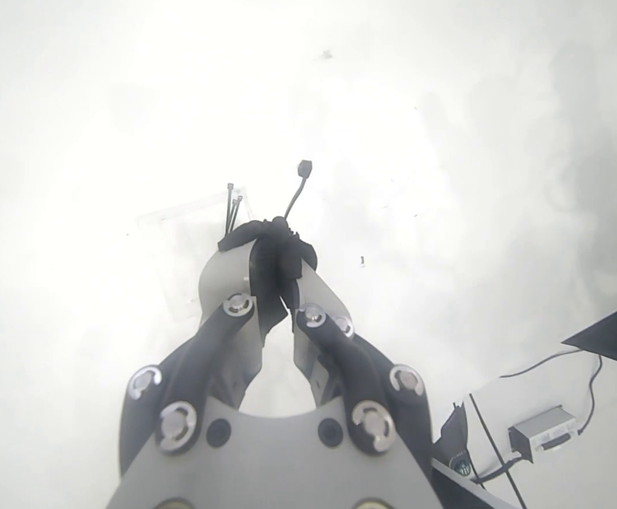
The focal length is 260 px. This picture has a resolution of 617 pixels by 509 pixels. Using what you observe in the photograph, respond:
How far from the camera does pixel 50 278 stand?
0.213 m

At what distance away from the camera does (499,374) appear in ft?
1.163

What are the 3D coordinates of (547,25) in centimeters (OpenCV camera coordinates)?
(25.8, -25.2, 30.9)

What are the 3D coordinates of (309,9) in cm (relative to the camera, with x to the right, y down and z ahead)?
(0.0, -23.6, 24.4)

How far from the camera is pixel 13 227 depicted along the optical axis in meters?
0.201

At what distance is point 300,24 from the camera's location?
244mm

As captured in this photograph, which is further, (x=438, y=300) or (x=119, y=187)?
(x=438, y=300)

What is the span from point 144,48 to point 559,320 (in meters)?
0.557

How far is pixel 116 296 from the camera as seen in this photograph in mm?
230

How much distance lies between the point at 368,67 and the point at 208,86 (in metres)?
0.161

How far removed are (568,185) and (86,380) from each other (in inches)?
22.65

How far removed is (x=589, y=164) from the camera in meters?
0.350

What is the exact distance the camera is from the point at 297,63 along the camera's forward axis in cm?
24.8

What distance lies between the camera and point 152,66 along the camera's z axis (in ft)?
0.708

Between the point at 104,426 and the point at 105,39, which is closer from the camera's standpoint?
the point at 105,39

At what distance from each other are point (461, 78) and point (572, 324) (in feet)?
1.111

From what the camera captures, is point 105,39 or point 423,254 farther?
point 423,254
